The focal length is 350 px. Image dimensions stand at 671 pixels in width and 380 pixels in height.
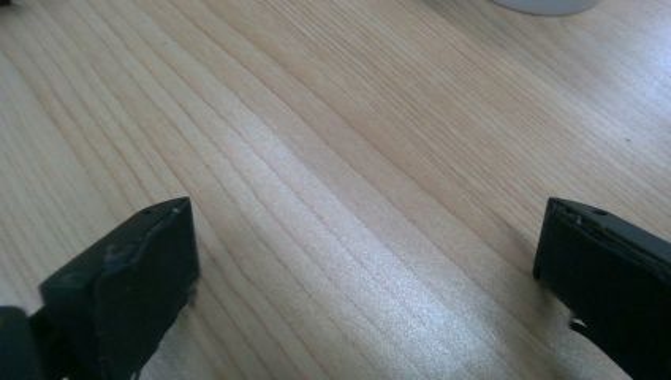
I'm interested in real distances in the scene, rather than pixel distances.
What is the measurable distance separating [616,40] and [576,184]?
0.073 m

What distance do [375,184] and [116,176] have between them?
0.277ft

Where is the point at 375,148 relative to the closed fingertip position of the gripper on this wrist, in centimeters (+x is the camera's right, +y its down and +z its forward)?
(0.5, -2.0, 0.3)

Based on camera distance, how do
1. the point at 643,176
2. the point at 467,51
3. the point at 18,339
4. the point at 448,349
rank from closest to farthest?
1. the point at 18,339
2. the point at 448,349
3. the point at 643,176
4. the point at 467,51

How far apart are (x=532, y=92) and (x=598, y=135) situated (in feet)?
0.086

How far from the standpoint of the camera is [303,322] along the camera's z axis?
0.092 meters

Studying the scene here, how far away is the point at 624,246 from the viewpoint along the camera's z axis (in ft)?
0.202

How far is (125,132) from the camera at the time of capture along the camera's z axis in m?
0.120

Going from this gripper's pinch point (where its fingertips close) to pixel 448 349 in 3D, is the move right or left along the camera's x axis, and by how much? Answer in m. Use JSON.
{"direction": "right", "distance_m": 0.021}

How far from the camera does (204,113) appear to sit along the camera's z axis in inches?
4.83

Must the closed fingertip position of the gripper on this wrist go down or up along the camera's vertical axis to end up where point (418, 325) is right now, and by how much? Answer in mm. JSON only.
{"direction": "down", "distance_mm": 30}

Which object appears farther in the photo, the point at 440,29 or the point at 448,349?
the point at 440,29

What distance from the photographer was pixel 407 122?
120mm

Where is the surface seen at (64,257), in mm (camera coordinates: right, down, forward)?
(-80, 20, 100)

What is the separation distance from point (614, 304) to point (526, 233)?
39 millimetres

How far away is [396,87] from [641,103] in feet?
0.287

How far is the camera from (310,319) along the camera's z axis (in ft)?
0.303

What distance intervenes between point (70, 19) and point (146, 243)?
139mm

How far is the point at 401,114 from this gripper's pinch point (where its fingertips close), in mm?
37

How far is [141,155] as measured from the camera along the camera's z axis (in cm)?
11.5

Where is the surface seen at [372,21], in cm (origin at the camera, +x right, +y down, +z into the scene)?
(1.6, -7.0, 14.3)

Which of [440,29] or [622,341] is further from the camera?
[440,29]

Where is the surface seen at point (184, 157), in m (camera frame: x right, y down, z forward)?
(-0.050, -0.011, 0.115)

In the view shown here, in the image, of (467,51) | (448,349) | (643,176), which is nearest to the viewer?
(448,349)

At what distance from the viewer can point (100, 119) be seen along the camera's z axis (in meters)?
0.122

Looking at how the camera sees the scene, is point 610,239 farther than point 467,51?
No

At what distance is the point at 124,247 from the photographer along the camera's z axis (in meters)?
0.061
